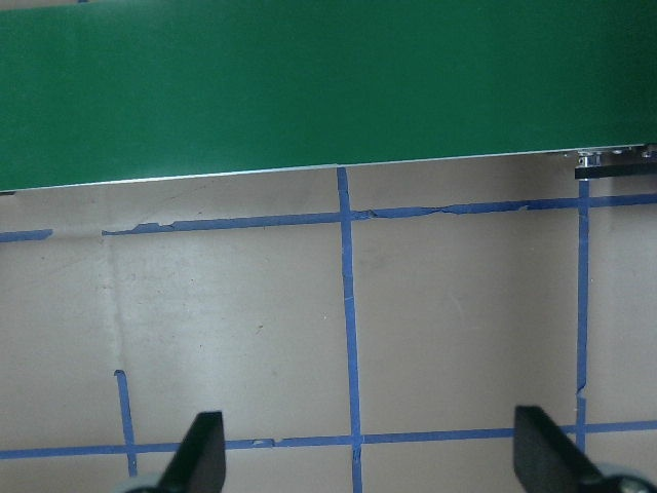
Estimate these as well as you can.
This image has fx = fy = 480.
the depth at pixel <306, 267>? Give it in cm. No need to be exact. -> 49
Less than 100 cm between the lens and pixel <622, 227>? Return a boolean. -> true
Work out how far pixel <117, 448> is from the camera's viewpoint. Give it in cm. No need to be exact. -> 52
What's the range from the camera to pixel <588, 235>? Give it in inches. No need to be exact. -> 19
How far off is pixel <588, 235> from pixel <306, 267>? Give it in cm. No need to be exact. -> 29
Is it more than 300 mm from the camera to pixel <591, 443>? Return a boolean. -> true
